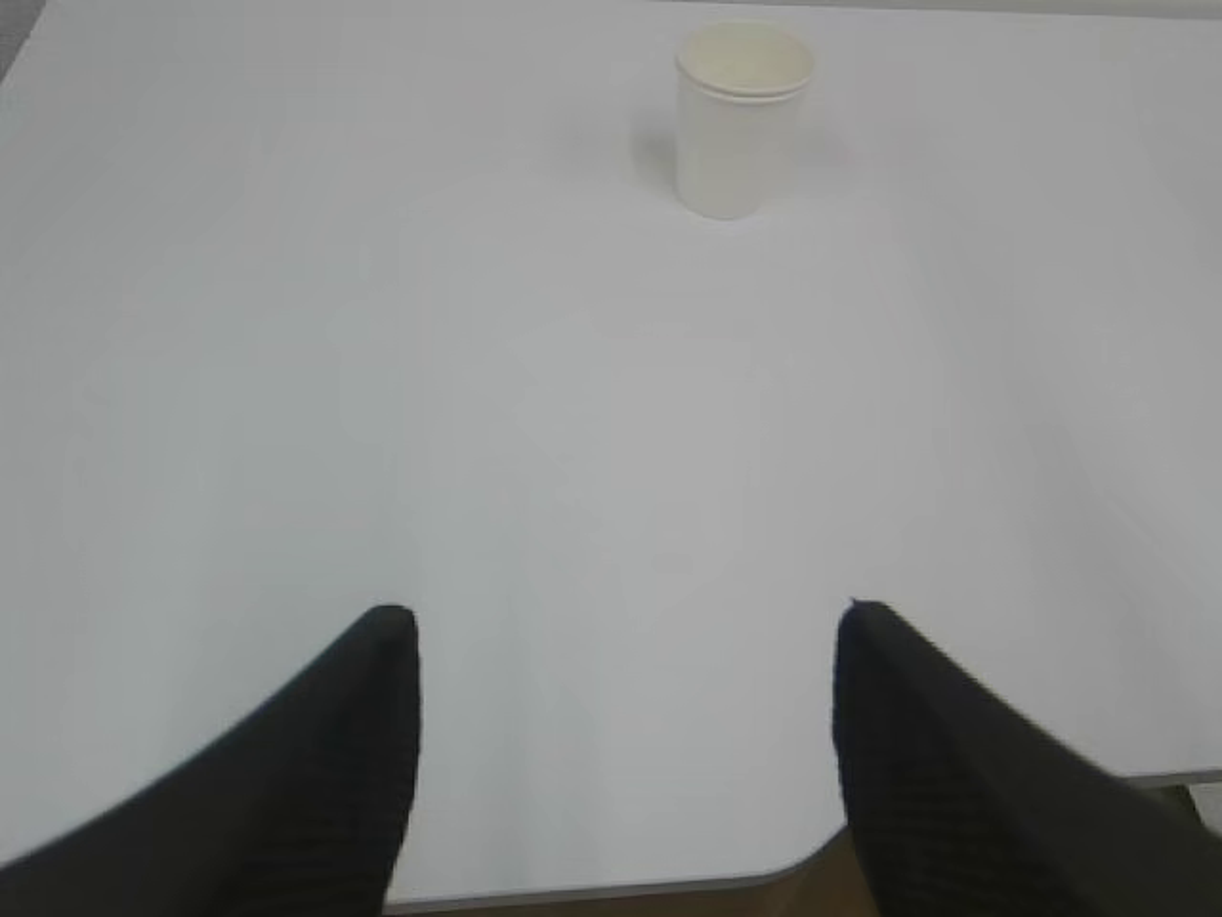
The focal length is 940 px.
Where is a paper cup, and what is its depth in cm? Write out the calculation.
Pixel: (745, 71)
Endpoints: (678, 120), (795, 120)
Size in the image = 795 - 678 = 117 px
Real size ≈ 6.2 cm
Depth = focal length × real size / size in the image = 940 × 6.2 / 117 = 49.8 cm
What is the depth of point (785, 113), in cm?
49.8
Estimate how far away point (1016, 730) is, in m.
0.088
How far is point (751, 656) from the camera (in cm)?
37.3
